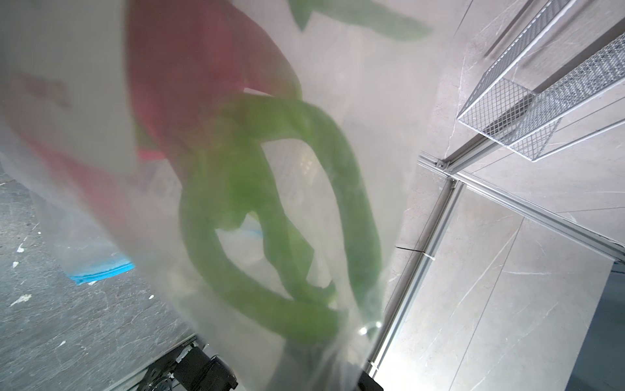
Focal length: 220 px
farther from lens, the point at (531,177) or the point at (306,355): The point at (531,177)
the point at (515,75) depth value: 15.0 inches
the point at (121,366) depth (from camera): 13.7 inches
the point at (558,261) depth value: 27.1 inches
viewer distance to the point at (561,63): 13.0 inches
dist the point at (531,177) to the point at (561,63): 14.6 inches
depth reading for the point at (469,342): 27.1 inches
